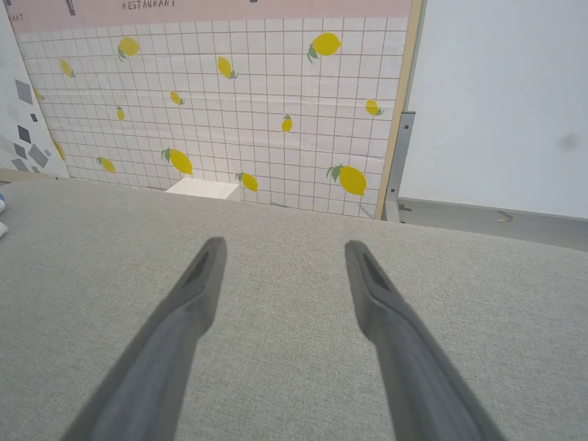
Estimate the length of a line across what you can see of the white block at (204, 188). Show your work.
Physical size ≈ 23.5 cm
Edges: (175, 184), (241, 193)
Size in pixels = √((241 − 175)² + (193 − 184)²) = 67 px
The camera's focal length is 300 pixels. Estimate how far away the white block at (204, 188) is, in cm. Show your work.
Depth = focal length × physical size ÷ size in pixels = 300 × 23.5 ÷ 67 = 105.2 cm
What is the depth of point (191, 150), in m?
1.038
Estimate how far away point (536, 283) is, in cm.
31.1
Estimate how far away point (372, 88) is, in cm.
77.1
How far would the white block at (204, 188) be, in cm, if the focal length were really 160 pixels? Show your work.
Depth = focal length × physical size ÷ size in pixels = 160 × 23.5 ÷ 67 = 56.1 cm
